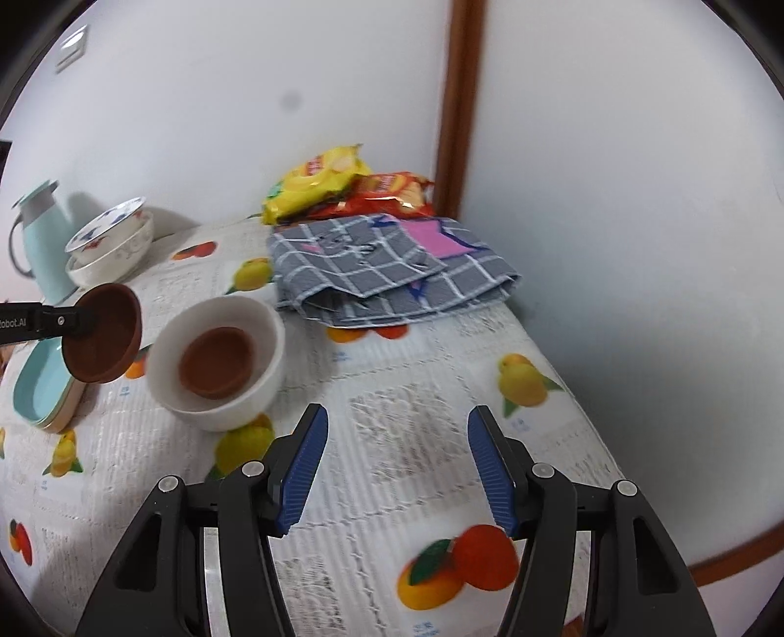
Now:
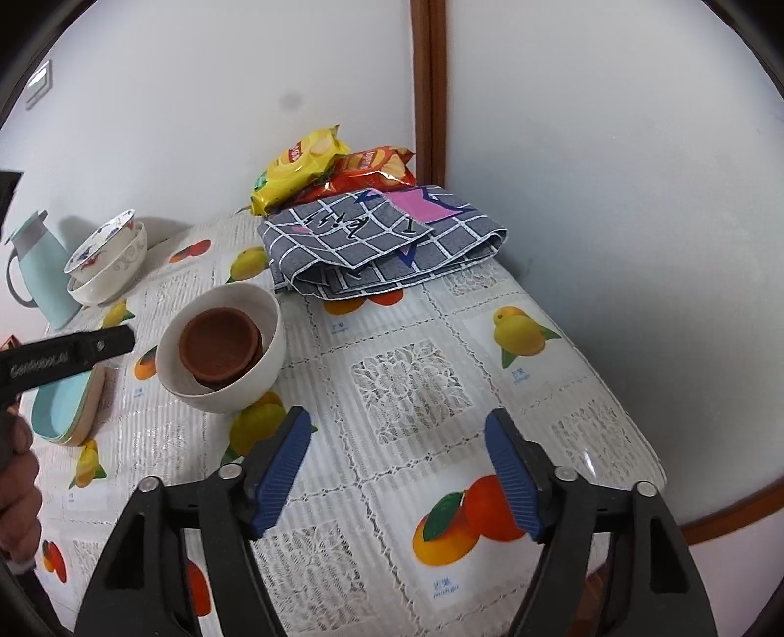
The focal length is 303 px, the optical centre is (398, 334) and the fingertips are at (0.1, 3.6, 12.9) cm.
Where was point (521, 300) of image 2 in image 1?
[527, 348]
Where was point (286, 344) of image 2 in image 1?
[283, 367]
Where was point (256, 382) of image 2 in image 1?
[249, 404]
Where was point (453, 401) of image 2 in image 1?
[451, 447]
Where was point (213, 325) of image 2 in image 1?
[210, 337]
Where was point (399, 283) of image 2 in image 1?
[406, 318]
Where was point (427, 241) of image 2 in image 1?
[439, 277]
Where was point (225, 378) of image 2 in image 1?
[218, 393]
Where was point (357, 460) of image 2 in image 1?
[347, 497]
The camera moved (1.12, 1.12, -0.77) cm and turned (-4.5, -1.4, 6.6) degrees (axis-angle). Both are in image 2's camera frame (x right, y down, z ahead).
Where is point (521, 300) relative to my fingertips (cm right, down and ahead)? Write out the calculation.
Match in image 1: (527, 348)
Lens distortion: too large to triangulate
Depth by eye ≈ 30.1 cm
Right of the camera ≈ 13.0 cm
Down from the camera ≈ -3.6 cm
Offset = (right, down, depth) - fingertips = (13.0, -3.6, 30.1) - (0.1, 3.6, 12.9) = (12.9, -7.2, 17.2) cm
Between the fingers? no
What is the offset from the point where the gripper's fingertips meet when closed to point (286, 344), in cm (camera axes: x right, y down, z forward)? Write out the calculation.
Match in image 1: (283, 367)
Lens distortion: too large to triangulate
Depth by eye ≈ 23.8 cm
Right of the camera ≈ -9.3 cm
Down from the camera ≈ 0.8 cm
Offset = (right, down, depth) - fingertips = (-9.3, 0.8, 23.8) - (0.1, 3.6, 12.9) = (-9.4, -2.8, 10.9) cm
Between the fingers? no
